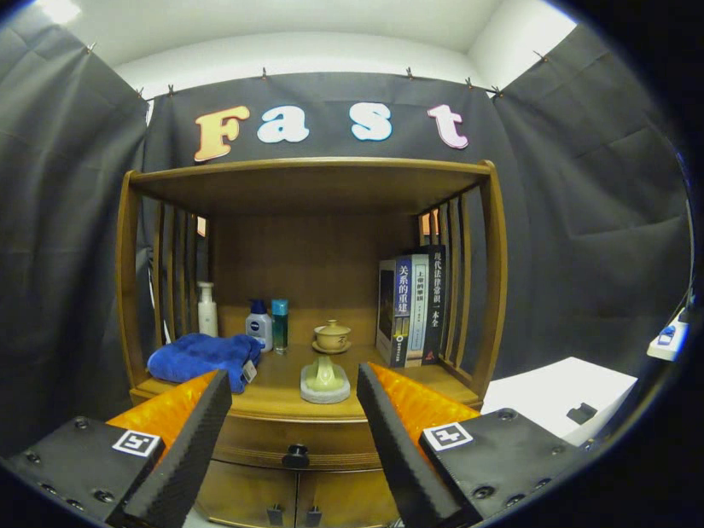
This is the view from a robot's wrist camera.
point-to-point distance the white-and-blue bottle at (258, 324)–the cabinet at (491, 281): 48.8 centimeters
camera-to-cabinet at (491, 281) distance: 37.0 centimeters
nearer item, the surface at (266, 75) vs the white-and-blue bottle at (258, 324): the white-and-blue bottle at (258, 324)
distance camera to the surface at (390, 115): 113.6 centimeters
